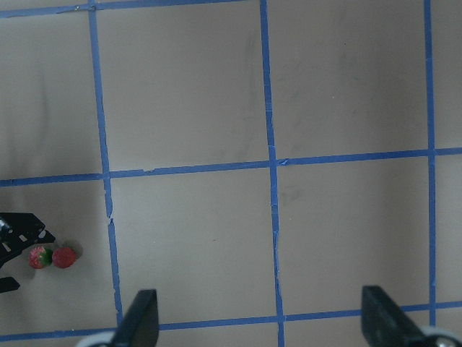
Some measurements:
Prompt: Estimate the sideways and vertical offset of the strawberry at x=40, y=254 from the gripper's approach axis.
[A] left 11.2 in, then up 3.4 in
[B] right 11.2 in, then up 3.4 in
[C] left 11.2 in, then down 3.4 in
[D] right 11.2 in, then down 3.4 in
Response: C

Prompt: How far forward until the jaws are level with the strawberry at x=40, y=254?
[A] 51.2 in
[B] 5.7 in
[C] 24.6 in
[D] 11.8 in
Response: D

